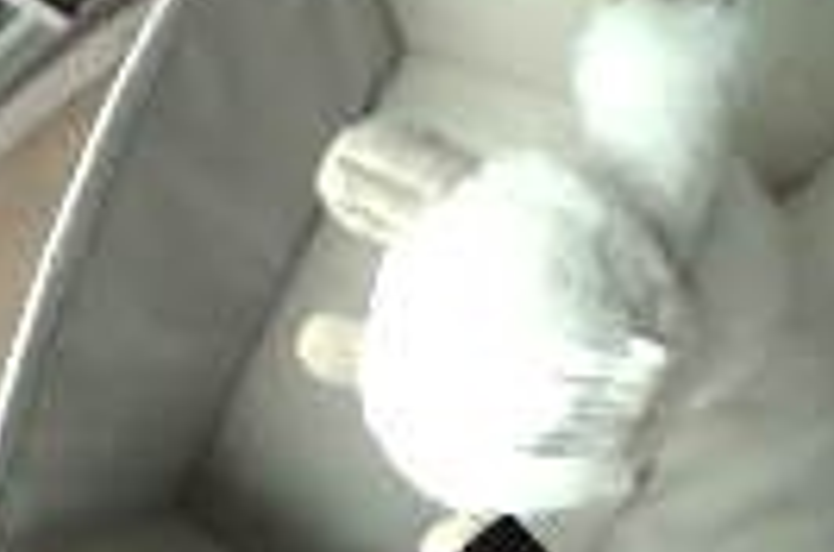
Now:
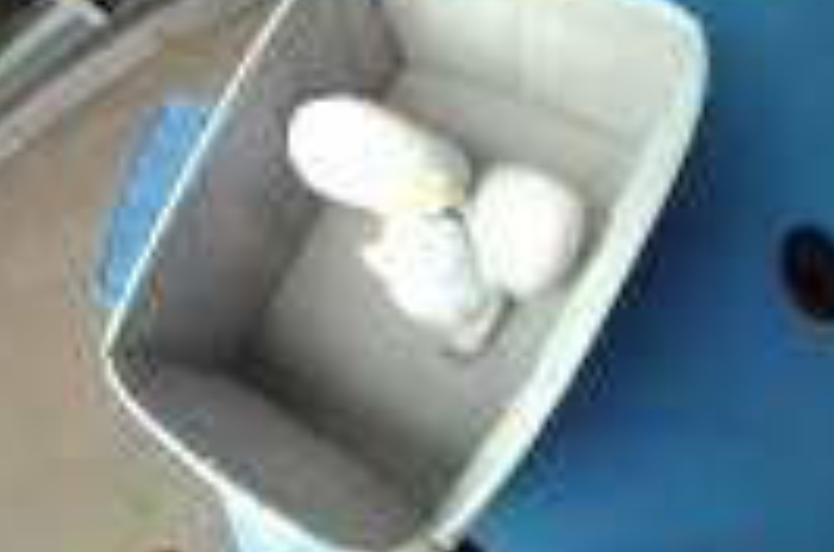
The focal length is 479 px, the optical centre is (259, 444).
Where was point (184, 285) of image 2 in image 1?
[77, 441]
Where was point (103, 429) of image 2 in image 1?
hidden
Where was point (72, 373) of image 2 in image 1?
hidden
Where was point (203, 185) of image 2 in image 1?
[72, 297]
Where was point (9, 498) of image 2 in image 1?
hidden
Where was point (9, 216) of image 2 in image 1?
out of view
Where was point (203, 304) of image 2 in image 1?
[117, 452]
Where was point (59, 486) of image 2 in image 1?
hidden
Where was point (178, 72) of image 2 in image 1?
hidden
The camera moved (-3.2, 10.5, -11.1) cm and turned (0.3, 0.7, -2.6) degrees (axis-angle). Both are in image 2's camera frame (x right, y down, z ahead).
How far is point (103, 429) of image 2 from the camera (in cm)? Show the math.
Same point in image 1: hidden, so can't triangulate
Depth: about 159.8 cm
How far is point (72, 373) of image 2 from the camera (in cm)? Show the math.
Same point in image 1: hidden, so can't triangulate
Depth: about 166.5 cm
